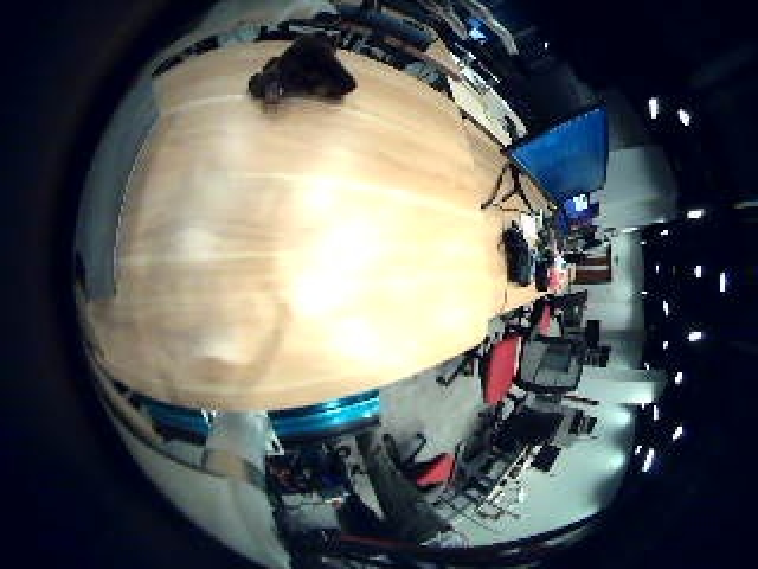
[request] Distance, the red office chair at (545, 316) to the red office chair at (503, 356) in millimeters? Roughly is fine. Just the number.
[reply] 1027
